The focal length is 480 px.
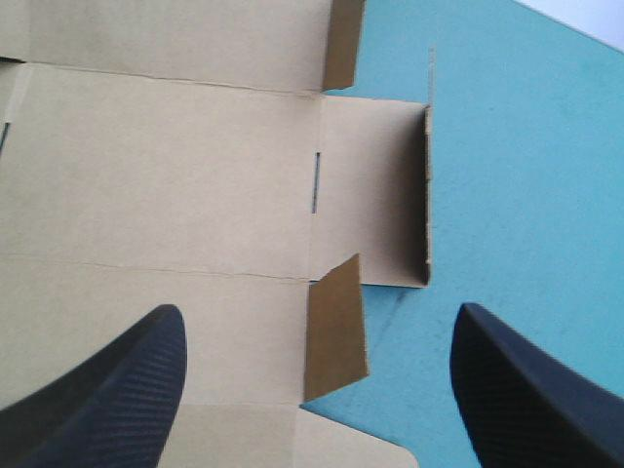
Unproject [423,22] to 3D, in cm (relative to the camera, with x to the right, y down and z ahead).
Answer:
(11.9, -20.0, 51.5)

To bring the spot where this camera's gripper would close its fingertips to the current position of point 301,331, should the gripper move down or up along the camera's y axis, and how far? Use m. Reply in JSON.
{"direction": "down", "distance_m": 0.069}

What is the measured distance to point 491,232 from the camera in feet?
1.483

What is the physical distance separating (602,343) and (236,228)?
341 mm

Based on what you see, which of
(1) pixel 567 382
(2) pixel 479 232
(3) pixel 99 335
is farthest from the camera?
(2) pixel 479 232

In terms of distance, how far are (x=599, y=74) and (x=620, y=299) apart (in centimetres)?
24.2

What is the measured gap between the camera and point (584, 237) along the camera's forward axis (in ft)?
1.515

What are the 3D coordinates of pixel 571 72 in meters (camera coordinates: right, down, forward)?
(0.278, -0.148, 0.519)

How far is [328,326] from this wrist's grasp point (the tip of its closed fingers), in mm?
249

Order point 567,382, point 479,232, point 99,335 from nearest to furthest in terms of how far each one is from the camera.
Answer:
1. point 567,382
2. point 99,335
3. point 479,232

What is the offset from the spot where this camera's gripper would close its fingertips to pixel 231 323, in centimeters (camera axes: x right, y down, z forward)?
(-6.7, 6.0, 27.6)

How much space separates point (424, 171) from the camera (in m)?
0.462

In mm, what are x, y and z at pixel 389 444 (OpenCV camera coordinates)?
(61, 180, 375)

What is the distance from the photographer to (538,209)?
46.5cm

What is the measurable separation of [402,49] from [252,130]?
0.182 m

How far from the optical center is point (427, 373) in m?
0.407

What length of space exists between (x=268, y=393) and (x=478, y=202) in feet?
0.844

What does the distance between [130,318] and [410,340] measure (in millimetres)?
233

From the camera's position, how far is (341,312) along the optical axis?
0.350 meters

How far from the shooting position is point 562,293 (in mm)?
443

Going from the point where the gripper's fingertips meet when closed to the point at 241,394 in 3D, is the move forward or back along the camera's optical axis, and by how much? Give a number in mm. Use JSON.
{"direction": "forward", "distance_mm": 258}

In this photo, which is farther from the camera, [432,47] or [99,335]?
[432,47]

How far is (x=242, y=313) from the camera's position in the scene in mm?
402

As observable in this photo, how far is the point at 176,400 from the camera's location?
11.5 centimetres

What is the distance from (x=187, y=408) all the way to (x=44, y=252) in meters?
0.173

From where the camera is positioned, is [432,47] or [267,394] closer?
[267,394]

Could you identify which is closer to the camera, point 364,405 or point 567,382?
point 567,382
